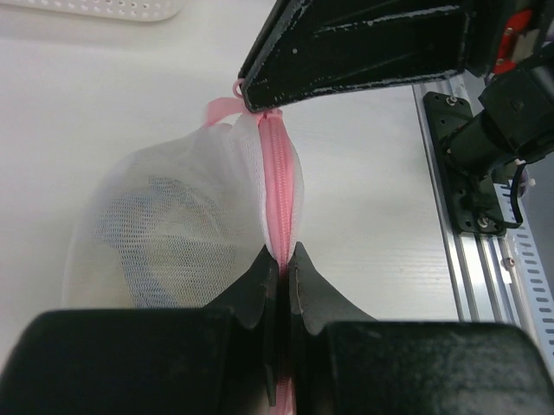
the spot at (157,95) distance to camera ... 33.0 cm
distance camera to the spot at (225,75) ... 36.6 cm
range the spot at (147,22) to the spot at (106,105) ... 11.9 cm
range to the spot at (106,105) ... 30.9 cm
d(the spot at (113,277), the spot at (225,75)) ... 23.9 cm
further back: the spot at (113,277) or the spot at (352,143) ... the spot at (352,143)
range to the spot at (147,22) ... 36.2 cm
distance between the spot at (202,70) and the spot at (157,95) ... 6.0 cm
